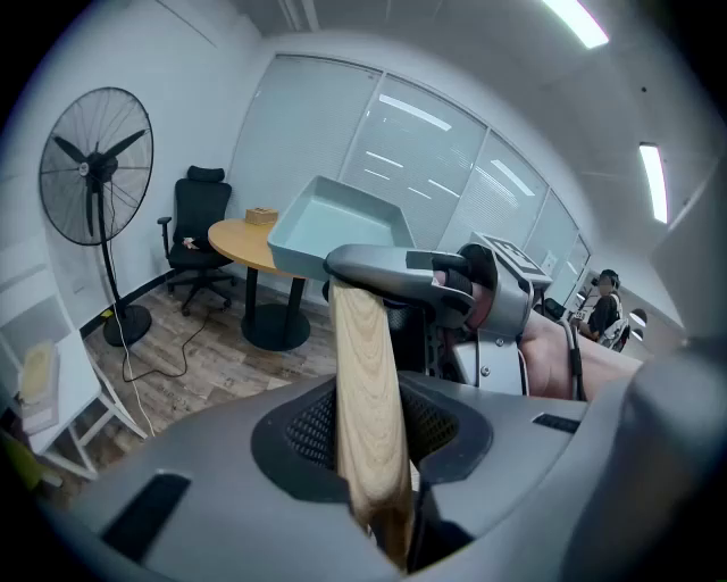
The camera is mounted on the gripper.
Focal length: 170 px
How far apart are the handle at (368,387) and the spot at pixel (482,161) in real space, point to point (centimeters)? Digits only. 194.9
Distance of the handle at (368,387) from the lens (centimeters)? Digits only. 9.0
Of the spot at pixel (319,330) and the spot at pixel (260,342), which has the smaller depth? spot at pixel (260,342)
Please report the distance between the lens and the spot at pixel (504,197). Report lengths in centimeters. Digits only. 129.4
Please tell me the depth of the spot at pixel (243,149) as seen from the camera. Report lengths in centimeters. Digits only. 104.5
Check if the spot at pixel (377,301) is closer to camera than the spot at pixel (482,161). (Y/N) Y
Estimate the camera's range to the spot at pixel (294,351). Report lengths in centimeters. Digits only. 110.9
